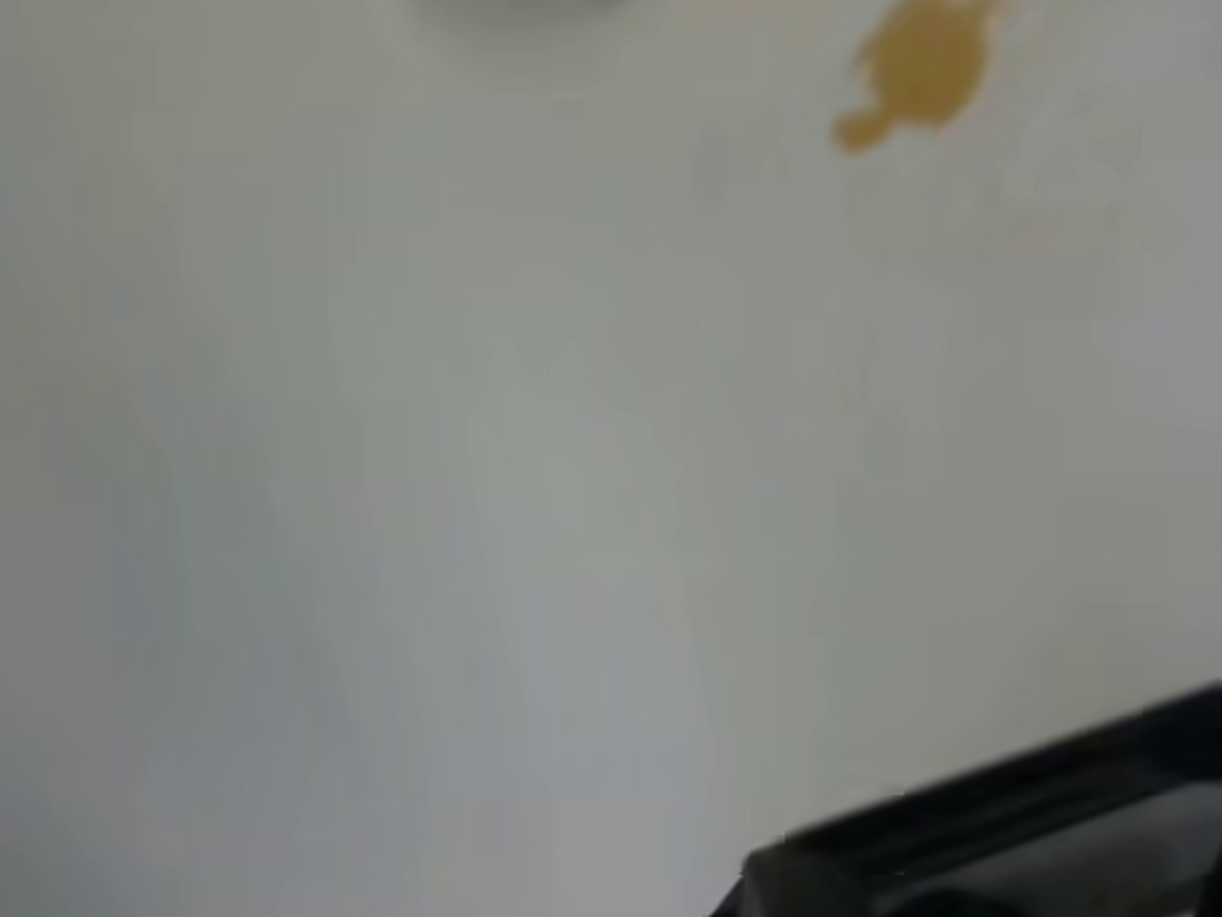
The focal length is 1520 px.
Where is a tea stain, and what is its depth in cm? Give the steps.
Location: (927, 50)
Endpoints: (857, 55), (975, 92)
Size in the image = √((975 − 857)² + (92 − 55)²) = 124 px
True size ≈ 4.3 cm
Distance from the camera = focal length × true size / size in the image = 1520 × 4.3 / 124 = 52.7 cm
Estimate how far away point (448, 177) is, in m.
0.51
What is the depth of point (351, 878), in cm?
52.1
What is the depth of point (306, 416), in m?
0.51
